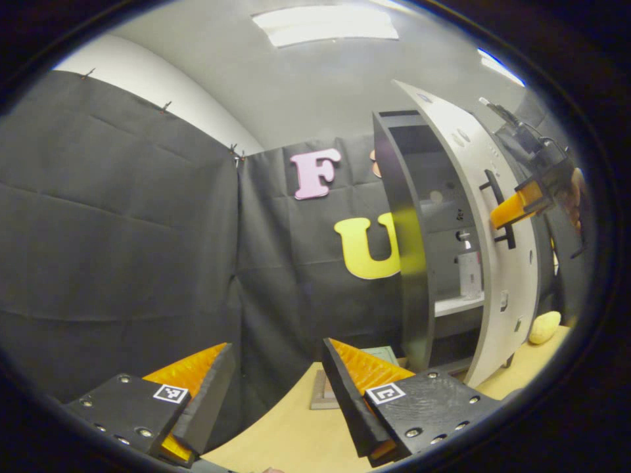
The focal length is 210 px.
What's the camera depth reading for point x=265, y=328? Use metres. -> Point x=265, y=328 has a depth from the camera of 0.986 metres.
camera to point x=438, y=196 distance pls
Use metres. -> The camera sees point x=438, y=196 at a depth of 0.777 metres.
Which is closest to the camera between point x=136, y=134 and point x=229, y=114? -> Of point x=136, y=134 and point x=229, y=114, the shallower in depth is point x=136, y=134.
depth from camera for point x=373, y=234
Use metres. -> The z-distance from the camera to point x=373, y=234 is 1.015 metres.
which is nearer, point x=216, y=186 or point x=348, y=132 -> Of point x=216, y=186 and point x=348, y=132, the shallower in depth is point x=216, y=186.
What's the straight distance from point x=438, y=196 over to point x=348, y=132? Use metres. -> A straight line from point x=438, y=196 to point x=348, y=132 would be 2.265 metres long.
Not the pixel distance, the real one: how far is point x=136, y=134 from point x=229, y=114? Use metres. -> The vector from point x=136, y=134 to point x=229, y=114 has a length of 1.770 metres.
